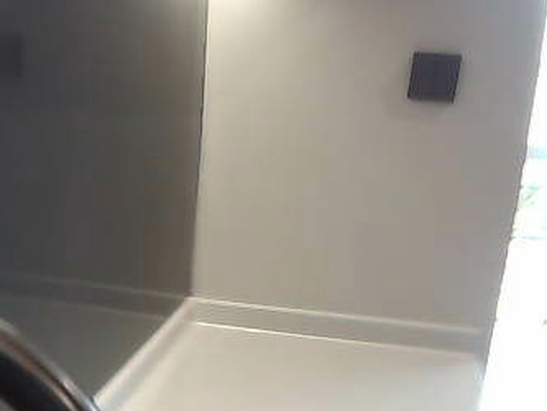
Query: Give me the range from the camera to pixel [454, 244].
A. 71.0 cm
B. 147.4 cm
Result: B. 147.4 cm
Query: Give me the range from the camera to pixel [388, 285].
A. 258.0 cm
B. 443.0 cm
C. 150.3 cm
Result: C. 150.3 cm
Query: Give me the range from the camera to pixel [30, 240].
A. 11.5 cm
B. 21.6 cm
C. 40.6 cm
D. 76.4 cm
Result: D. 76.4 cm
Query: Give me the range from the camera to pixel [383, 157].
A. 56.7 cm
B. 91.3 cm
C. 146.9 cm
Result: C. 146.9 cm
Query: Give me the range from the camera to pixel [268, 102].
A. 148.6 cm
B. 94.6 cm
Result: A. 148.6 cm
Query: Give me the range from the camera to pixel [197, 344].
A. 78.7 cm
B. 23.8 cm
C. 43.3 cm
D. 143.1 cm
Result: D. 143.1 cm
